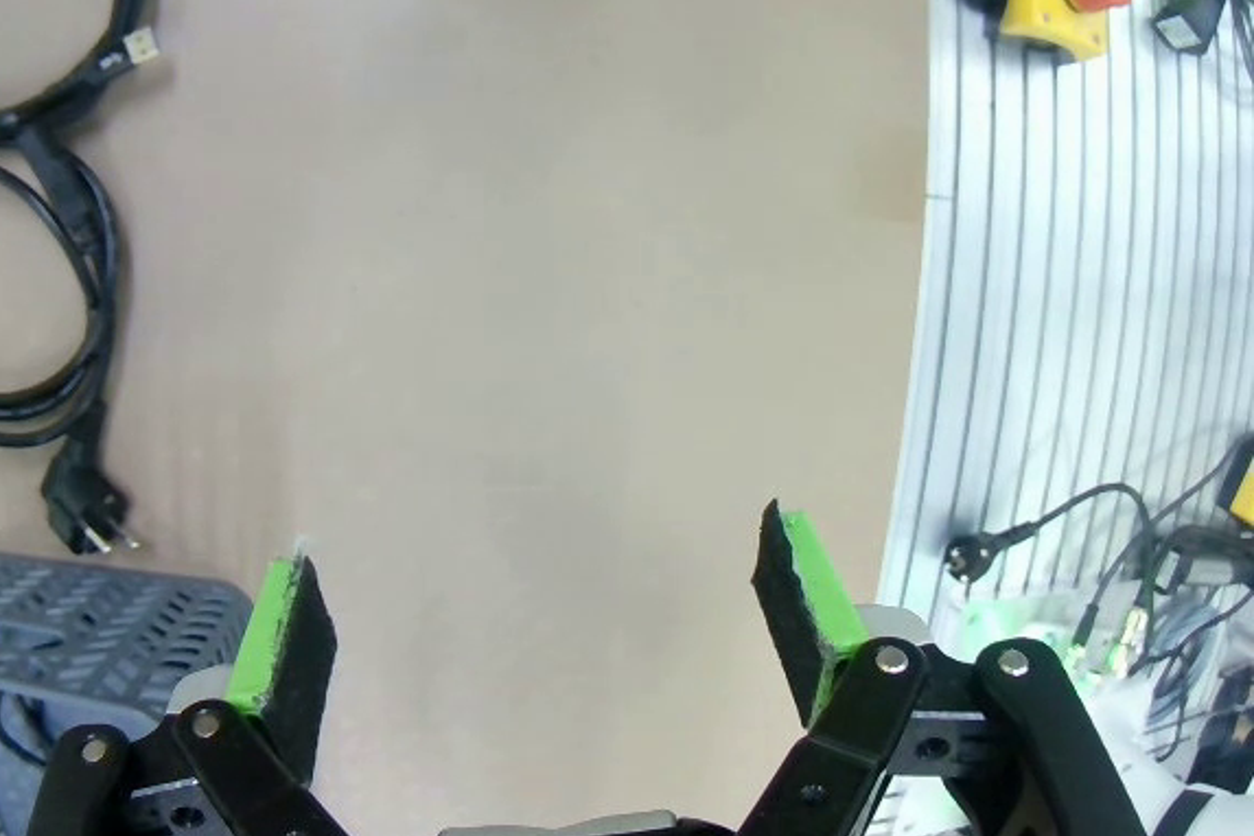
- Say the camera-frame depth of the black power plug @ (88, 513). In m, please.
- 0.301 m
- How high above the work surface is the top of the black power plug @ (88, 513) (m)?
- 0.030 m
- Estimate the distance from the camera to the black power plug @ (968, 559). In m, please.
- 0.491 m
